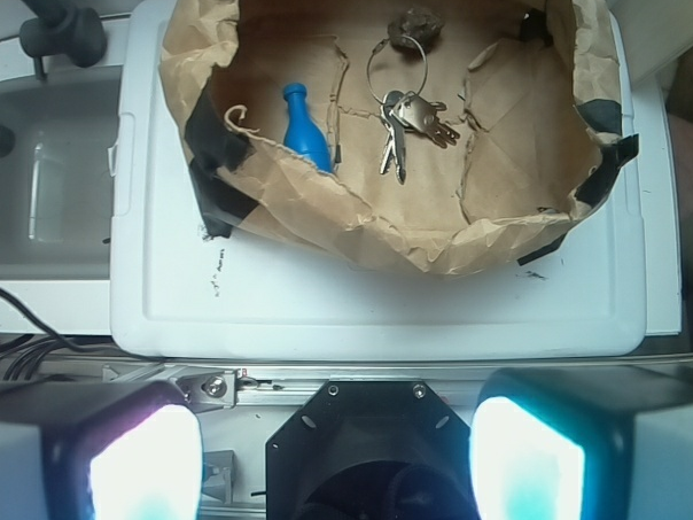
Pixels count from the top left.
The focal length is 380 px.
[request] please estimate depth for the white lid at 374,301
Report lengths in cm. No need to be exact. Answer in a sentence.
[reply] I'd say 28 cm.
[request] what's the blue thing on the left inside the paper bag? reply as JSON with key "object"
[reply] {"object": "blue toy bottle or bowling pin"}
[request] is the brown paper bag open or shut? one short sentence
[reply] The brown paper bag is open.
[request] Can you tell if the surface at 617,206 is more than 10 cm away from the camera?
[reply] yes
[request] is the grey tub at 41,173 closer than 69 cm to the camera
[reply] yes
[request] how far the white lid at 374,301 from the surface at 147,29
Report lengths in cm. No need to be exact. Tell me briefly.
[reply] About 29 cm.
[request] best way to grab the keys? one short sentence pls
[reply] Pinch the metal ring or a key and lift slowly so the bunch doesn't snag on the paper.
